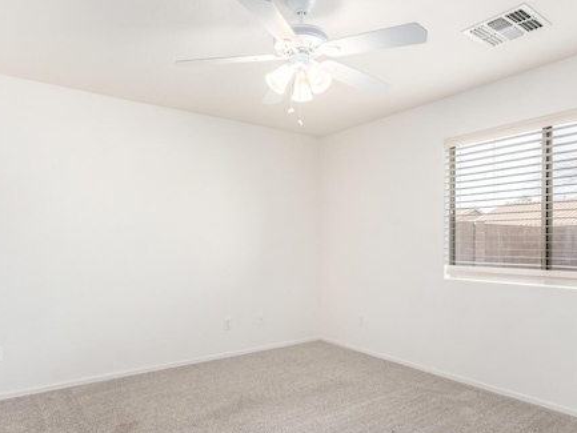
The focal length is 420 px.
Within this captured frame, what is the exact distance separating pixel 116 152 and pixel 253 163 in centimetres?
149

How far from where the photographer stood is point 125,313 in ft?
12.5

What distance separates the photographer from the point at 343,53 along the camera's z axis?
2203mm

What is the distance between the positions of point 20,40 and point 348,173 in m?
3.31

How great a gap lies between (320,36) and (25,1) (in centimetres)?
161

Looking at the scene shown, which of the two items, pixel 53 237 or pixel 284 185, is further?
pixel 284 185

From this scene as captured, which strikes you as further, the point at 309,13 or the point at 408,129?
the point at 408,129

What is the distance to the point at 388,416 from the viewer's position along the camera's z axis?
2875 mm

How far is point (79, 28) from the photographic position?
8.56 ft

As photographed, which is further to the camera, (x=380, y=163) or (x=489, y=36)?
(x=380, y=163)

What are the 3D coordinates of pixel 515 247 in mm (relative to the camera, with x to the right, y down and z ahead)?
(1877, 261, 3481)

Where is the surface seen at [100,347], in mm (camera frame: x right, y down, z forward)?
(-1677, 1169, 3648)

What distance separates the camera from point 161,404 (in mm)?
3076

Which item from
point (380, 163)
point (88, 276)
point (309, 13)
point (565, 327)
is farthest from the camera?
point (380, 163)

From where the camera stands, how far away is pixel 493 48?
289 centimetres

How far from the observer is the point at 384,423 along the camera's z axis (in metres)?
2.77

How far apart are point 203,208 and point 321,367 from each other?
2000 mm

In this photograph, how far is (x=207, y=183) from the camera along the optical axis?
14.4ft

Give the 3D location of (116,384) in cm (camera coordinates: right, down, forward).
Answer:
(-149, 145, 351)

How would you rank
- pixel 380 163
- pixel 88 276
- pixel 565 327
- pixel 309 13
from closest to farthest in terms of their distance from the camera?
pixel 309 13
pixel 565 327
pixel 88 276
pixel 380 163

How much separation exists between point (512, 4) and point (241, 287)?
341cm

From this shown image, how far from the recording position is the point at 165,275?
4.06 m

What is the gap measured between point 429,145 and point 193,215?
241 cm
